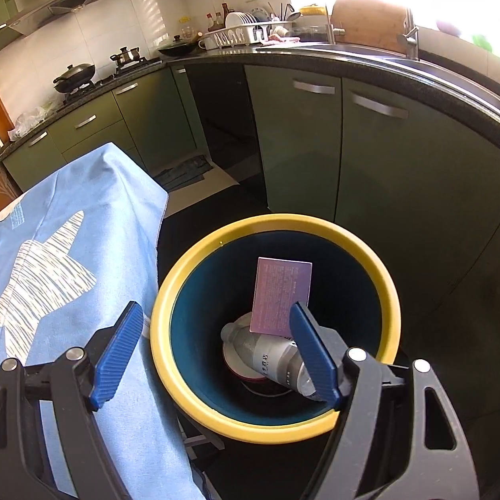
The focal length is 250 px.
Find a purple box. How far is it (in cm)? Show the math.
Pixel: (279, 297)
Edges: (276, 336), (285, 259)
Apparent span = √((285 - 276)² + (336 - 259)²) = 78 px
Actual span ≈ 7.6 cm
Depth = focal length · actual span / apparent span = 250 · 7.6 / 78 = 24.4 cm
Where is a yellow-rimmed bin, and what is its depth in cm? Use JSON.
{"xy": [274, 428], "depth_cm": 13.7}
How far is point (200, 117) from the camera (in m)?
1.27
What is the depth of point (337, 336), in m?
0.08
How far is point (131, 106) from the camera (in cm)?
129.6
